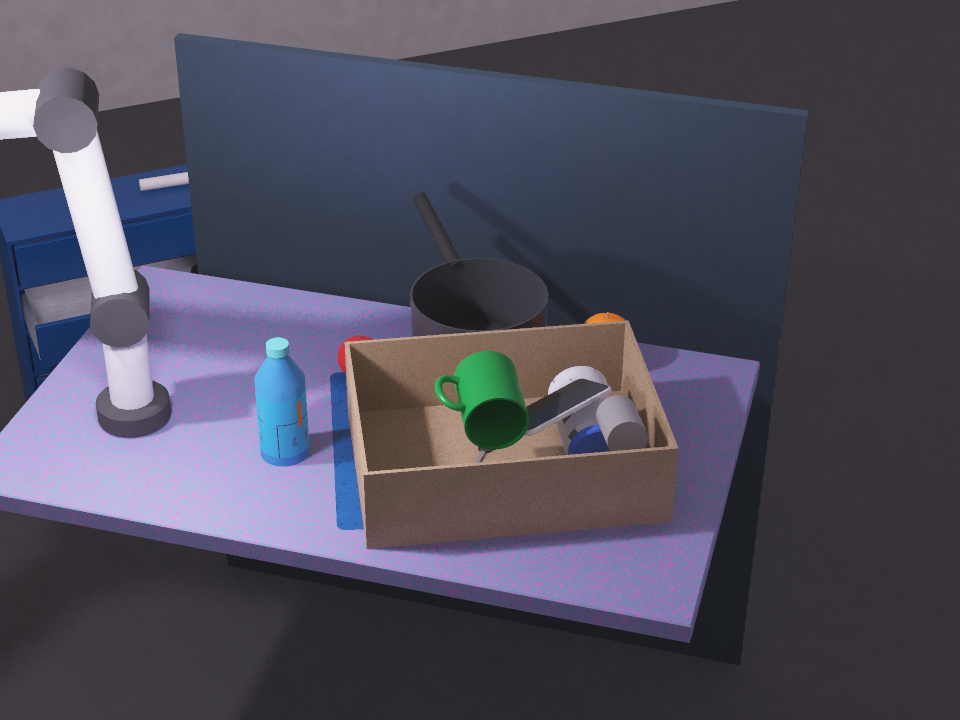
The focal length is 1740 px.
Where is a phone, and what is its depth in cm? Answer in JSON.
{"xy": [563, 403], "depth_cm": 231.0}
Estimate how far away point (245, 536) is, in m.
2.244
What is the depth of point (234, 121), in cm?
286.4
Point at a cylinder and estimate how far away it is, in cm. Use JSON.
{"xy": [621, 424], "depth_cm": 221.4}
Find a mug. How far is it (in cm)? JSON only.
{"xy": [482, 387], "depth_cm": 223.4}
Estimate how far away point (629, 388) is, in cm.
245.0
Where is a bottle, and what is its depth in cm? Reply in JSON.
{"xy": [281, 407], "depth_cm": 231.0}
